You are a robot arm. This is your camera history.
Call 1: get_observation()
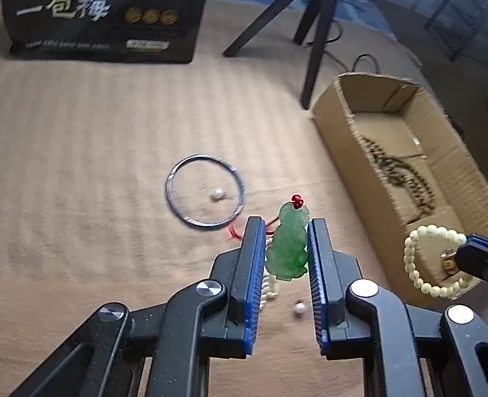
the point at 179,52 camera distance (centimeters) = 32.9
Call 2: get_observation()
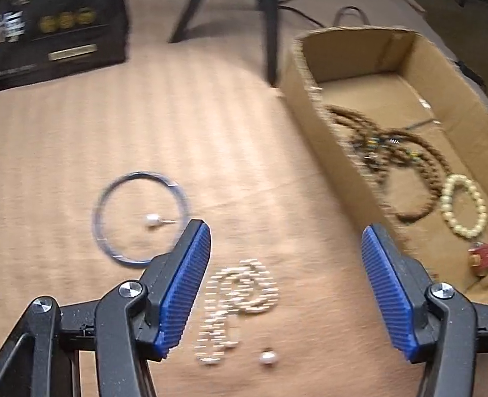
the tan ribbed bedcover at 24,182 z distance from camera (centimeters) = 21.8
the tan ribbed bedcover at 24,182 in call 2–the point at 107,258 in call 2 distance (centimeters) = 10.1
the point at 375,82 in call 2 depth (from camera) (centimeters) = 30.3
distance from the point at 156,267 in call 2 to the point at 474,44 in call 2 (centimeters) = 152.3
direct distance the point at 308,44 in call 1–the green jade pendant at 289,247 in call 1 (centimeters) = 41.7
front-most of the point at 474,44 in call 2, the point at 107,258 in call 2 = point at 107,258 in call 2
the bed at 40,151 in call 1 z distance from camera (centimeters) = 24.6
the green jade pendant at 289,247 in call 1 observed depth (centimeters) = 12.0
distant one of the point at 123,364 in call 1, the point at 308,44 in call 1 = point at 308,44 in call 1
